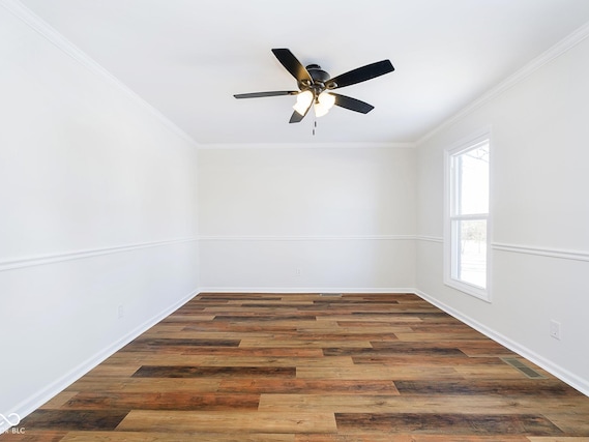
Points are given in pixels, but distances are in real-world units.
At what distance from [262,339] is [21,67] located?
268 cm

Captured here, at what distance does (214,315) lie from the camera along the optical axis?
145 inches

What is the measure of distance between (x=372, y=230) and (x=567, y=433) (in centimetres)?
336

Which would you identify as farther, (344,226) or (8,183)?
(344,226)

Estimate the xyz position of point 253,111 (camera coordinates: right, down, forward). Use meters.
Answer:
(-0.46, -1.23, 3.32)

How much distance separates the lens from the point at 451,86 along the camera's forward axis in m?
2.66

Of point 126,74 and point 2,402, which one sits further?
point 126,74

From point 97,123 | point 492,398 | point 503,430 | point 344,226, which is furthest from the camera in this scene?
point 344,226

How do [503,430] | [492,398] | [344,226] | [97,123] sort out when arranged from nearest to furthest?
[503,430]
[492,398]
[97,123]
[344,226]

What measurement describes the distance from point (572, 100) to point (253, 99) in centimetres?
261

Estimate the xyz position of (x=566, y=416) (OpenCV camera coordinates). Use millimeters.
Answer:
(1613, 1159, 1654)

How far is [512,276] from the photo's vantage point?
2538 mm

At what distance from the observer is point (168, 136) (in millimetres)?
3799

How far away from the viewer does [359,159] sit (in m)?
4.73

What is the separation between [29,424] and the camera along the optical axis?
1742mm

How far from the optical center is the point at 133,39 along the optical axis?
2.07 m

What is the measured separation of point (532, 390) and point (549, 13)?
2.43 meters

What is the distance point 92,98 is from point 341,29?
2006 mm

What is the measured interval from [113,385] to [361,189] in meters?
3.90

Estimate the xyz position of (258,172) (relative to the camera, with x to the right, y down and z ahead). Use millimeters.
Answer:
(-582, -794, 4824)

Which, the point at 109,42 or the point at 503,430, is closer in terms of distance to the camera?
the point at 503,430

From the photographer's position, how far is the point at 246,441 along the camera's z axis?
61.4 inches

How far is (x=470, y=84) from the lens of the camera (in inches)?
103
